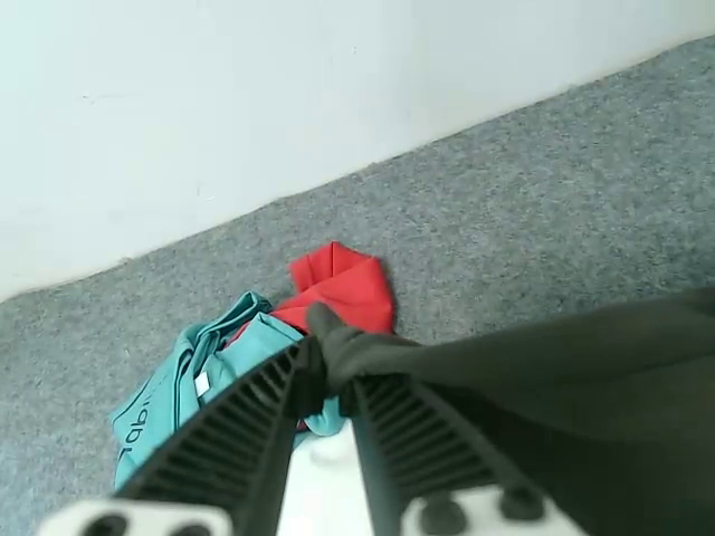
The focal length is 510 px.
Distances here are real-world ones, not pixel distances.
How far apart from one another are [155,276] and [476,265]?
292 millimetres

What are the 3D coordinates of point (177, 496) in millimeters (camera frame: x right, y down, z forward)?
(-27, 37, 82)

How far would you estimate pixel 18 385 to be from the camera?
462 mm

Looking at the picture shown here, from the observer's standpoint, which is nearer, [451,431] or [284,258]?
[451,431]

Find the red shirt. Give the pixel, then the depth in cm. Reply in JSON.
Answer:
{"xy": [341, 286], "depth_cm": 39.6}

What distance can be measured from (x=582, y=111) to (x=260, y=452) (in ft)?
1.35

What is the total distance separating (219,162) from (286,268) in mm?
114

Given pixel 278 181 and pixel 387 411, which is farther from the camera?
pixel 278 181

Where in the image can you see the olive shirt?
(536, 380)

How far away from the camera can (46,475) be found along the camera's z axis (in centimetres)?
41.5

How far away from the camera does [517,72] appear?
0.44 metres

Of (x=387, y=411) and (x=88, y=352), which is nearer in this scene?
(x=387, y=411)

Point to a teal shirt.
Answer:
[189,375]

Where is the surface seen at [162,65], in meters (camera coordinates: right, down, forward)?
(-0.133, -0.143, 0.367)

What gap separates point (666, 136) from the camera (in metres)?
0.39

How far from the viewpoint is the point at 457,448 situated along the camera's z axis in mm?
92

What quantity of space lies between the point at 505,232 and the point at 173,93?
27.5cm

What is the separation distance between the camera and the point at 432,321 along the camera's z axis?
14.72 inches

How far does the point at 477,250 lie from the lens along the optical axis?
386 mm

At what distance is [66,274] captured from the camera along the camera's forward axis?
20.84 inches

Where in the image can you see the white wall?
(278,91)
